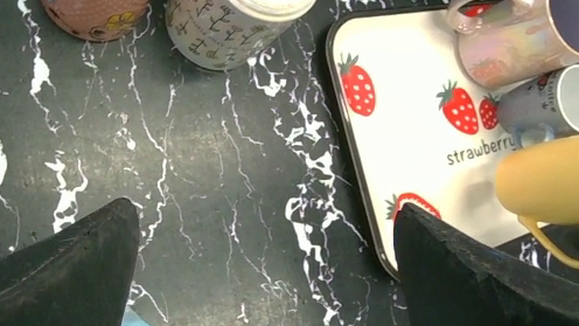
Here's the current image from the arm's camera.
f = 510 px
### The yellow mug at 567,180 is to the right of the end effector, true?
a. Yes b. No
a

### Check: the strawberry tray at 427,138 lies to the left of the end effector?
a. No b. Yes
a

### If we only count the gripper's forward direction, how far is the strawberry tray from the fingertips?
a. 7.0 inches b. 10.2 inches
b

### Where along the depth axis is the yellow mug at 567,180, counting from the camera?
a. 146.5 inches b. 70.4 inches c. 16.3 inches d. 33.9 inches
c

